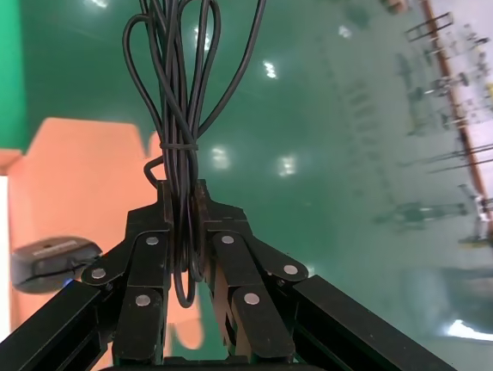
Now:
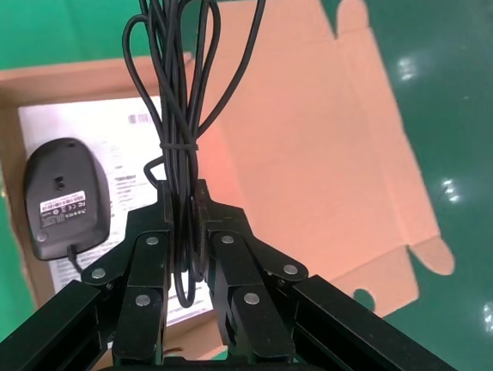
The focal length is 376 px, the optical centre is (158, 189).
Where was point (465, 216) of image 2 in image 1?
hidden
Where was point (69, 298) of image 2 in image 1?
on the gripper
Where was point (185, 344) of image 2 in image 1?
out of view
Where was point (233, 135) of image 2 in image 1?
[48, 217]
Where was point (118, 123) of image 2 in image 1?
out of view
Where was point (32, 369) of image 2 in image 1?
on the gripper
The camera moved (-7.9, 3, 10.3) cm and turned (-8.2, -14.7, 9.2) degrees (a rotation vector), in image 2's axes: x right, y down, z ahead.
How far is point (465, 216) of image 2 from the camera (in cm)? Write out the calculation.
In image 1: hidden, so can't triangulate
Estimated depth ~ 52.7 cm
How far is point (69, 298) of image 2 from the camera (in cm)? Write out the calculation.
In image 1: it moves with the camera, so can't triangulate
Estimated depth ~ 9.2 cm
